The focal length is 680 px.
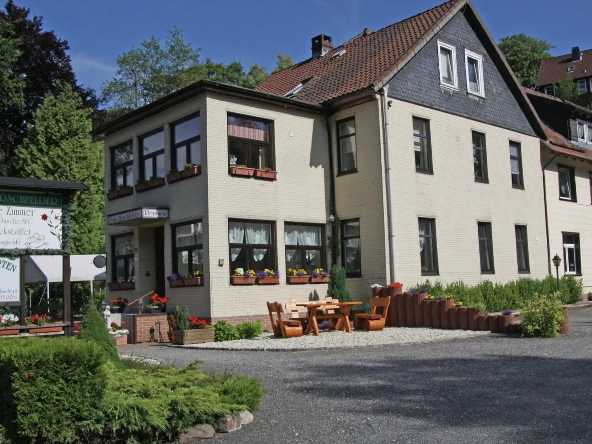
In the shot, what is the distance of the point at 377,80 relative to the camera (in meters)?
18.6

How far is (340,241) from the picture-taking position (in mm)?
19580

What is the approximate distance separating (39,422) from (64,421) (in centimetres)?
21

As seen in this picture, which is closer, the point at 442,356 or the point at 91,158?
the point at 442,356

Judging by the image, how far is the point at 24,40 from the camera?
3570cm

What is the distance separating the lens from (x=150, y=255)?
20.3 m

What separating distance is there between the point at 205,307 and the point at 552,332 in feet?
26.3

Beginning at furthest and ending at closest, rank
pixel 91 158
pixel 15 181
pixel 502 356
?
pixel 91 158 > pixel 502 356 > pixel 15 181

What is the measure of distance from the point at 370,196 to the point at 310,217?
1.78 m

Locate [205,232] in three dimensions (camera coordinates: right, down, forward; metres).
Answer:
(-2.26, 0.27, 16.95)

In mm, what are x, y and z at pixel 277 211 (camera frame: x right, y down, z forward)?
(-497, -283, 18257)

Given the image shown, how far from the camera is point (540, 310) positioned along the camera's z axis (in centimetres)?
1429

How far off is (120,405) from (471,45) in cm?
1944

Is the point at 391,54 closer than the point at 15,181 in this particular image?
No

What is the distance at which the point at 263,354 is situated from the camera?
1312 cm

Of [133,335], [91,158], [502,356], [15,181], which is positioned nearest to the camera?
[15,181]

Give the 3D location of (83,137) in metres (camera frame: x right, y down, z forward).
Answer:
(-10.67, -4.25, 34.22)

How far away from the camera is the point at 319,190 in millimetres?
19605

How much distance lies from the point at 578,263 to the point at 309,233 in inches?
497

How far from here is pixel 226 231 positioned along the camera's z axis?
17035 mm

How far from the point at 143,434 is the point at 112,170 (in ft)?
53.5

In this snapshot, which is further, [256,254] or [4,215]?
[256,254]

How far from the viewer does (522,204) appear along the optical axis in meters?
23.5
